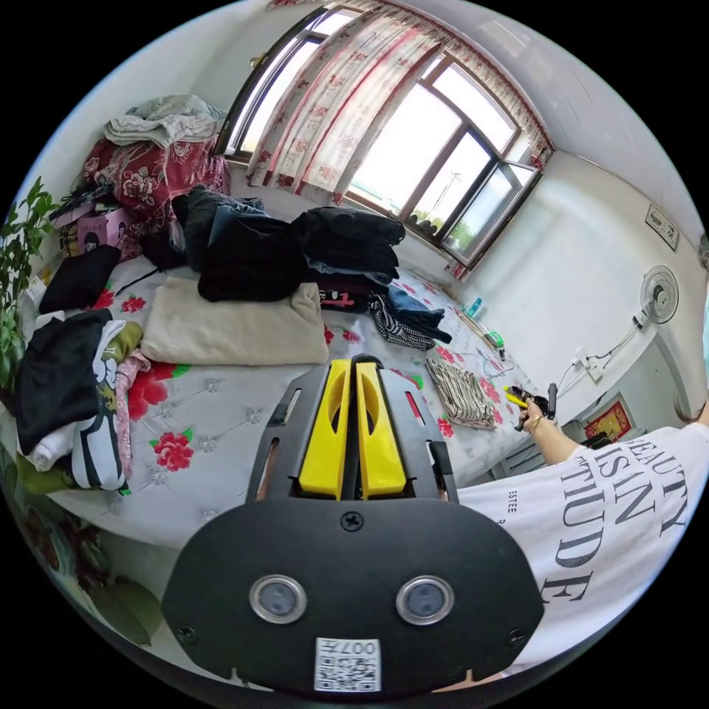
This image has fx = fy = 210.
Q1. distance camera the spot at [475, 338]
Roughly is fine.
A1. roughly 181cm

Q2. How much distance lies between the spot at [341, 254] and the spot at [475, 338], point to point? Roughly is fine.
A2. roughly 166cm

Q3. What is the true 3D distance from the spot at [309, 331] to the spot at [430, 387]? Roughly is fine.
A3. roughly 56cm

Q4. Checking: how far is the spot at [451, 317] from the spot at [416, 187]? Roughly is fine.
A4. roughly 154cm

